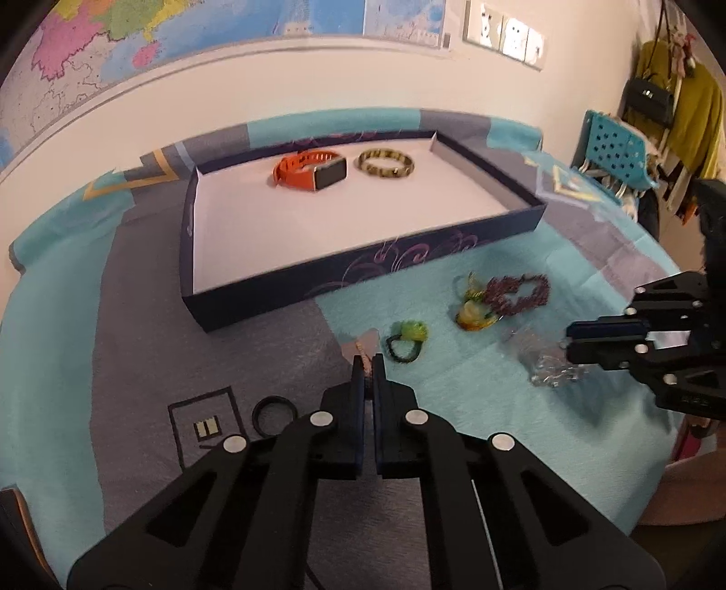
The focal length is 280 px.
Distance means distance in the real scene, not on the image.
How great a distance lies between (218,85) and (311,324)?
311mm

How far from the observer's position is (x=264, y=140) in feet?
0.956

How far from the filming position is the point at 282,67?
0.250 meters

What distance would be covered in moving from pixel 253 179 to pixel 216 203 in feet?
0.167

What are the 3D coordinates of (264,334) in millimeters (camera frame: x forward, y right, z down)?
(147, -56, 24)

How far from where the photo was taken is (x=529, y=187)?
30.2cm

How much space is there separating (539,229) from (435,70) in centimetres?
30.6

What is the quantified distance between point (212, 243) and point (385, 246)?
0.133m

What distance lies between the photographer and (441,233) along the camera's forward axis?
0.173 metres

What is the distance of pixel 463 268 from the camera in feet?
0.628

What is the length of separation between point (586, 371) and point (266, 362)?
0.201m

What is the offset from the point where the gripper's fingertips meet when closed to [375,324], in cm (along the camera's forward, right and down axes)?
(2.7, 0.6, -1.7)

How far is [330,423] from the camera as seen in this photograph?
77 millimetres

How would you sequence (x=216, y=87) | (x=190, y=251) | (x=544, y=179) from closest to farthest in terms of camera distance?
(x=190, y=251) → (x=216, y=87) → (x=544, y=179)

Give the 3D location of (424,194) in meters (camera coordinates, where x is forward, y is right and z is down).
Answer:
(0.252, 0.056, -0.093)

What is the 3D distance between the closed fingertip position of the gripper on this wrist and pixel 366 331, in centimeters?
2.6

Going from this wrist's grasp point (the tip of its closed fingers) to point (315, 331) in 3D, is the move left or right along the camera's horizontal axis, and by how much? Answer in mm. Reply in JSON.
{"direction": "left", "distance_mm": 27}

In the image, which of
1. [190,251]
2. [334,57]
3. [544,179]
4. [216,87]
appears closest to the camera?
[190,251]

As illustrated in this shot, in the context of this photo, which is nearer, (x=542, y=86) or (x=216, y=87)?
(x=216, y=87)

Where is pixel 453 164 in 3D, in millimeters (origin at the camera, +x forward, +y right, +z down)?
(309, 110, -158)

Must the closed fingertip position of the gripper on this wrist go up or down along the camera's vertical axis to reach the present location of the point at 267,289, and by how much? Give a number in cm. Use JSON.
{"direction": "up", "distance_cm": 3.6}

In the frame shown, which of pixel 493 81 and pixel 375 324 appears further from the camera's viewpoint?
pixel 493 81

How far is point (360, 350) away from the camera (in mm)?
135

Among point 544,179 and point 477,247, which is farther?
point 544,179

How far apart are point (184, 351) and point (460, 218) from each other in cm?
23.5

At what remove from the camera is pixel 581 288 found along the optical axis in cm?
18.8

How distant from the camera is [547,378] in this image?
0.449 feet
